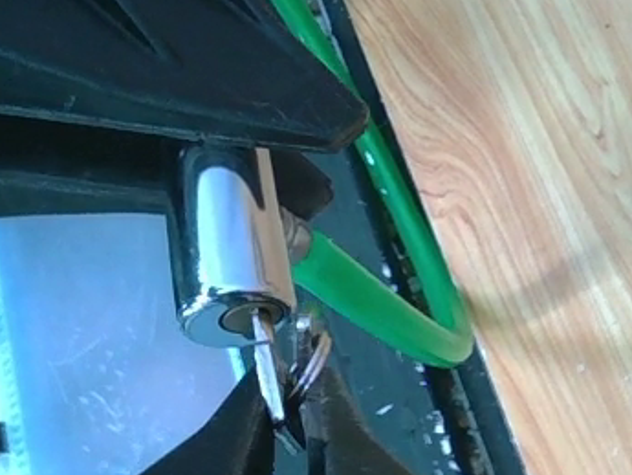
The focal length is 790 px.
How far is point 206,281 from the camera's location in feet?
0.44

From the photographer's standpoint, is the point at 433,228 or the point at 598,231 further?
the point at 433,228

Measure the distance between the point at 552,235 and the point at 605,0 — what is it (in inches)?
3.19

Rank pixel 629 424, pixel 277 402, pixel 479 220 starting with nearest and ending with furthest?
pixel 277 402, pixel 629 424, pixel 479 220

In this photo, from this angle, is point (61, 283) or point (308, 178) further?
point (61, 283)

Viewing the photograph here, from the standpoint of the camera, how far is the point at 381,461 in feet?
0.31

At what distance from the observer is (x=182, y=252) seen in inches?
5.61

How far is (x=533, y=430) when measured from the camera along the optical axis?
0.28 meters

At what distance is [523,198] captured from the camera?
0.951 ft

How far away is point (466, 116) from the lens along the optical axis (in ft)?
1.03

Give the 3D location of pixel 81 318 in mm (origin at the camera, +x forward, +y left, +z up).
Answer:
(591, 175, -61)

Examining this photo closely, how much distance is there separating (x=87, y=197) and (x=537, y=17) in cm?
19.3

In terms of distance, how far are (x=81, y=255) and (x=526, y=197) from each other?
39.9 centimetres

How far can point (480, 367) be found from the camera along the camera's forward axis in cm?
31.8

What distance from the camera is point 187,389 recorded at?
46.6 centimetres

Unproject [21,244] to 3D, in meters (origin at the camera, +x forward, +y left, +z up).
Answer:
(0.693, 0.257, -0.007)

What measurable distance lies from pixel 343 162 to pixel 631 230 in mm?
149

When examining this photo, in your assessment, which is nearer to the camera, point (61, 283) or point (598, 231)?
point (598, 231)

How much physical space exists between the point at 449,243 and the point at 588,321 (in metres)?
0.07

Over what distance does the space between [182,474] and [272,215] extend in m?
0.06

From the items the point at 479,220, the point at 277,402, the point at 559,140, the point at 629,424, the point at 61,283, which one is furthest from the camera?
the point at 61,283

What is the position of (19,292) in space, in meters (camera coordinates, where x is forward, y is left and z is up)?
(0.694, 0.260, -0.049)

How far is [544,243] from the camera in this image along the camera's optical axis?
282 millimetres
